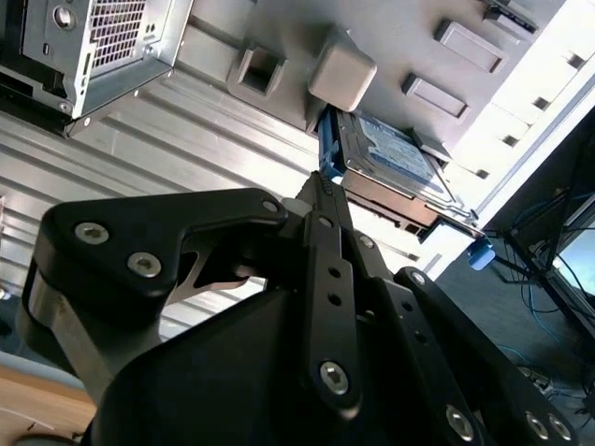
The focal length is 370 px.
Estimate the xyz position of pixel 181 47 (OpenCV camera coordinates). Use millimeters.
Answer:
(-100, -153, 317)

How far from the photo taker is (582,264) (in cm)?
125.1

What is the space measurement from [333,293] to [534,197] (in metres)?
1.405

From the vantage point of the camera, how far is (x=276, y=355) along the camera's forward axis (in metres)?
0.072

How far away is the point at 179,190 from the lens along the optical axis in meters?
0.394

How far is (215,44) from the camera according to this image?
31.6cm

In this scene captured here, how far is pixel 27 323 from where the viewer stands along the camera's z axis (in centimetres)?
8.3

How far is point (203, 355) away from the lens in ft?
0.213

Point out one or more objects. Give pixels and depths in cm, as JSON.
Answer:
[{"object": "disk", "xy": [390, 157], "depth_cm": 25.4}]

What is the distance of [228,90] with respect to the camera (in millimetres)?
332

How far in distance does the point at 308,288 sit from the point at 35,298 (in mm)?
59

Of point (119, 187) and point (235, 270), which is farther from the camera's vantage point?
point (119, 187)

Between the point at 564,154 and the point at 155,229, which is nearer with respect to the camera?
the point at 155,229

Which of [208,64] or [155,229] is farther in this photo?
[208,64]

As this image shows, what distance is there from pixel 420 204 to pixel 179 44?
0.788 ft

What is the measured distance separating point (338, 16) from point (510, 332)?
1715 mm

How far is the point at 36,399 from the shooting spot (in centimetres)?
81.0

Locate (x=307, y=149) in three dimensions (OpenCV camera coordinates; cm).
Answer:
(1.0, -7.3, 36.4)
